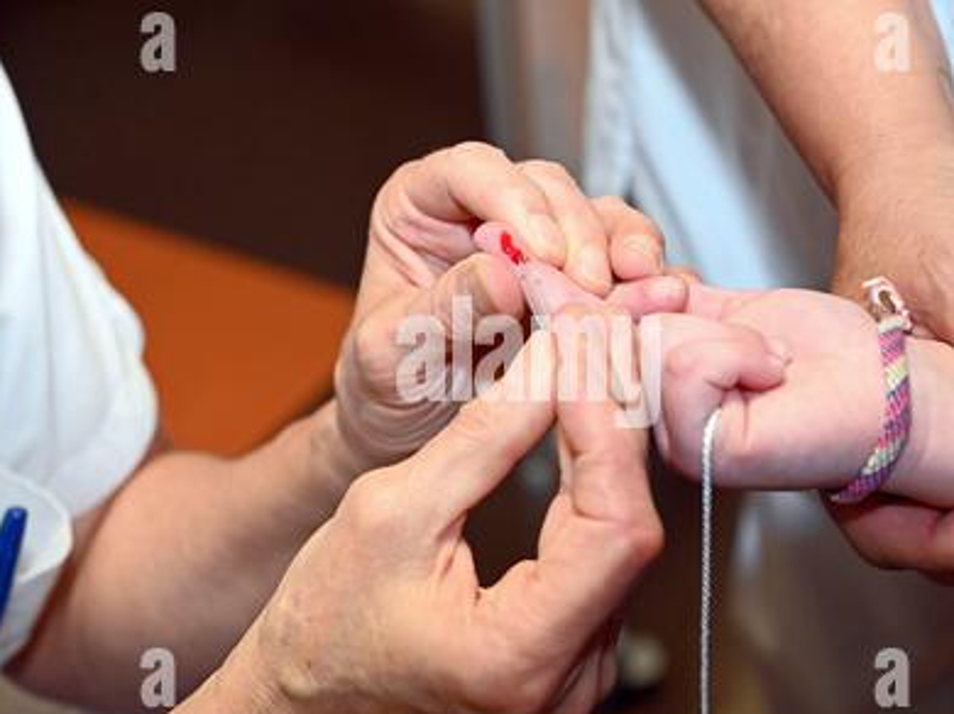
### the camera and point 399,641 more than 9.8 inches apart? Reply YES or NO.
YES

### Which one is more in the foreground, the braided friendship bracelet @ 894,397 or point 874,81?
The braided friendship bracelet @ 894,397

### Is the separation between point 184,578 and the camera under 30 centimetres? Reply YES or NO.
NO

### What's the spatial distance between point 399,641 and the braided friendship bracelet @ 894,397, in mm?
156 millimetres

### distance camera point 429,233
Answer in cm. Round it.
66 centimetres

